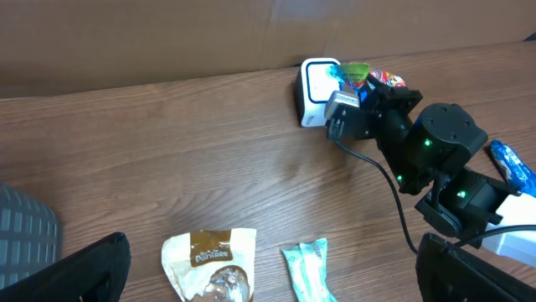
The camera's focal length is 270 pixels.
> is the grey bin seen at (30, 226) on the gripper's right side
no
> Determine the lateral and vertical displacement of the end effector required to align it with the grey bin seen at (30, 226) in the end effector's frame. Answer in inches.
left by 12.6 inches, then down by 6.9 inches
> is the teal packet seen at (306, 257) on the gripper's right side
yes
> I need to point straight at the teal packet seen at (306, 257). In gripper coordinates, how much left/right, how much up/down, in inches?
right by 2.5 inches, then down by 12.3 inches
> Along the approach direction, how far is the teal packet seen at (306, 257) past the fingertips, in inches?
around 11.1 inches
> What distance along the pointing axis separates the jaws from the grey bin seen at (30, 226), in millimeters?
around 207 millimeters
